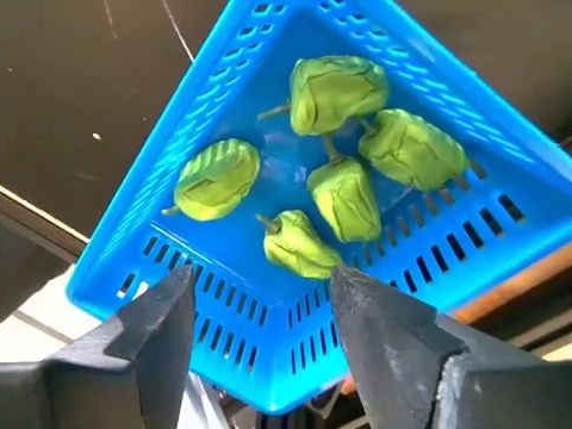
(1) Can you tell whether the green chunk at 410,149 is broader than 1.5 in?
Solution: No
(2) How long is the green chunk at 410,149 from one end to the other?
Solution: 1.4 in
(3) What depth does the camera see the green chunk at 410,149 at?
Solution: 5.5 in
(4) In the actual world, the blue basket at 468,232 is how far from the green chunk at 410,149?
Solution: 1.5 in
